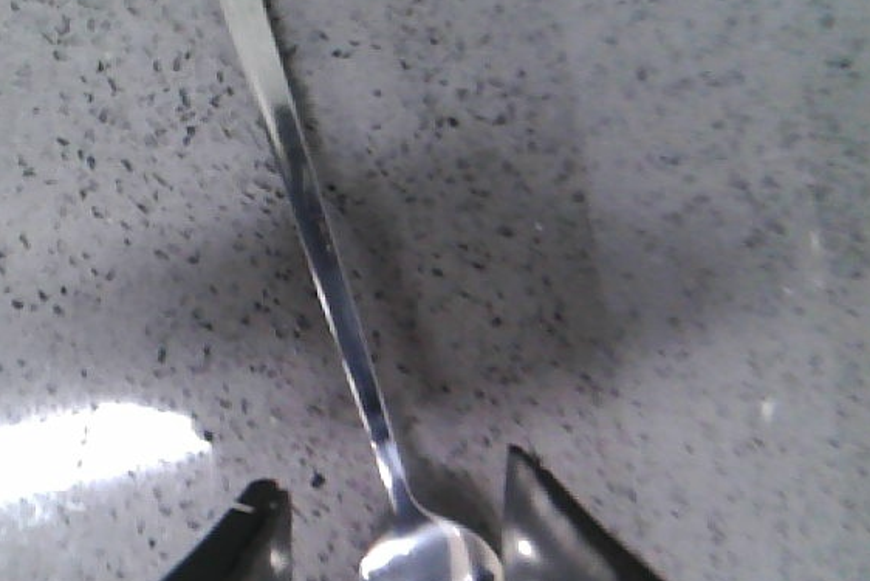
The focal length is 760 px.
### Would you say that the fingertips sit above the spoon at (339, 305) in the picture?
No

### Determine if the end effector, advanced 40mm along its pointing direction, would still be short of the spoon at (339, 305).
Yes

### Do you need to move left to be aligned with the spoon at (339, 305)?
Yes

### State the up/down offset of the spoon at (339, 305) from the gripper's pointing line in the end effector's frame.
15mm up

